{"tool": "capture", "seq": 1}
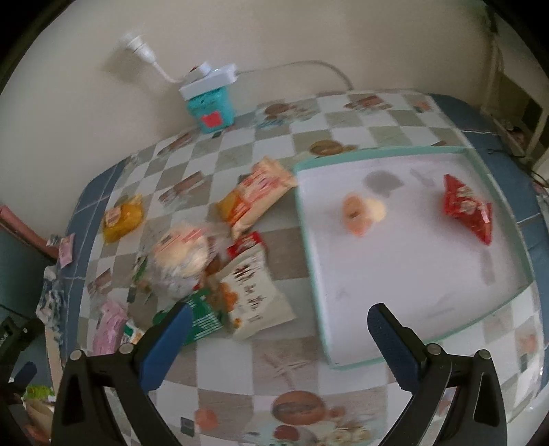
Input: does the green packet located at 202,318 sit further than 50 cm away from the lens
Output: No.
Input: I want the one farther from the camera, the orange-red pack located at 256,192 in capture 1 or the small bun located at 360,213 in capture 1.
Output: orange-red pack
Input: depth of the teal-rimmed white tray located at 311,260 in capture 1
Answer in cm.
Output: 19.1
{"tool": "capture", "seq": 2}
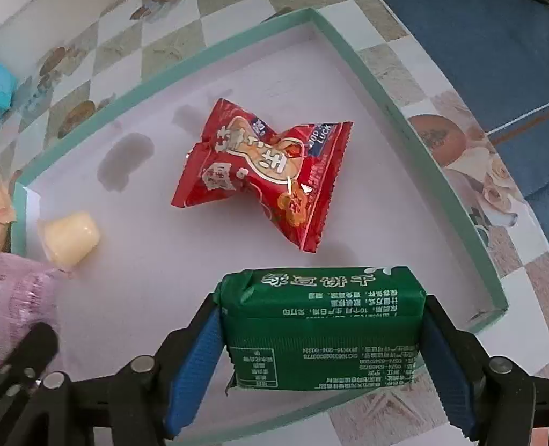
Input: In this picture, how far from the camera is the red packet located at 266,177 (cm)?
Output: 15.4
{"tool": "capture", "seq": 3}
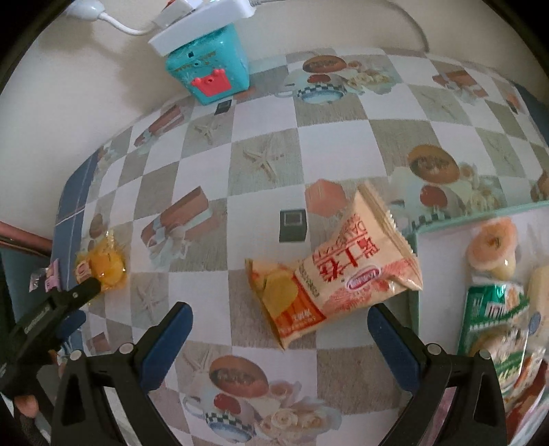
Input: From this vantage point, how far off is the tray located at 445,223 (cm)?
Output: 9.9
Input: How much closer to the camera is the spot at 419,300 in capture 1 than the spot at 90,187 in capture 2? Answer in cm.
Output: 6.0
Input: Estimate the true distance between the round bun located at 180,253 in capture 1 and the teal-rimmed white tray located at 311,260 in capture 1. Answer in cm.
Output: 12.2
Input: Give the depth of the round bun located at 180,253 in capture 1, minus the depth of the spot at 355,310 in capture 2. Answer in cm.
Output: 8.5
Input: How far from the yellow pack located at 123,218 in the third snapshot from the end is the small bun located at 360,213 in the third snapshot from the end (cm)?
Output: 35.3
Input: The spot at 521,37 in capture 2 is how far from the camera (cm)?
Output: 18.7
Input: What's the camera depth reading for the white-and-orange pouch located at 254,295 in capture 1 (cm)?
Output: 20.1
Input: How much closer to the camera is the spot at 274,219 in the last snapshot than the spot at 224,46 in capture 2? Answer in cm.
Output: 5.1
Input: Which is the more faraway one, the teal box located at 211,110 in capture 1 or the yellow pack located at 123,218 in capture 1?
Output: teal box
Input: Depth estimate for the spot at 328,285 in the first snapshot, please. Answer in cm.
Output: 20.6
